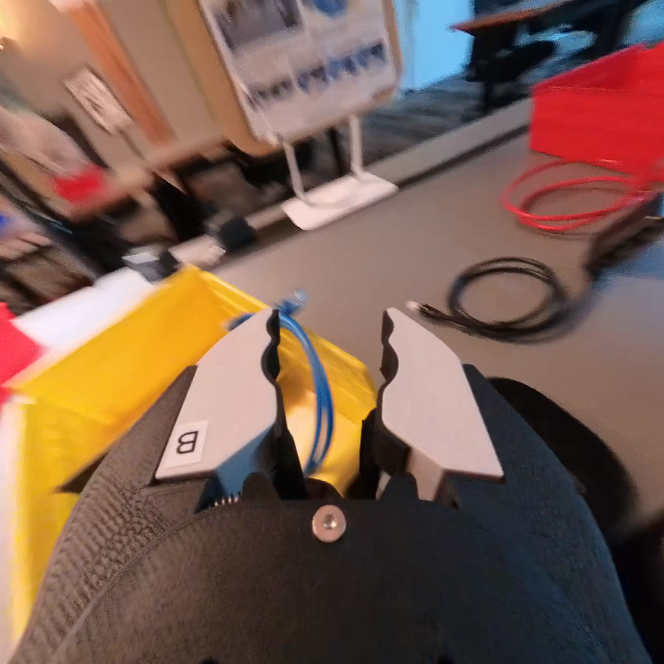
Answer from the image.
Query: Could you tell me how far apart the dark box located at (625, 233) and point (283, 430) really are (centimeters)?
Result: 38.4 cm
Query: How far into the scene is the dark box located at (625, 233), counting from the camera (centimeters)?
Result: 27.7 cm
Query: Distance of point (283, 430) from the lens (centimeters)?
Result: 25.1 cm
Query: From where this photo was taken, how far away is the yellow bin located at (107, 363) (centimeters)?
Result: 31.6 cm
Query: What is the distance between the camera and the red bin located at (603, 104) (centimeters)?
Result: 40.3 cm
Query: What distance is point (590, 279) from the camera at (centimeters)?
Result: 30.6 cm
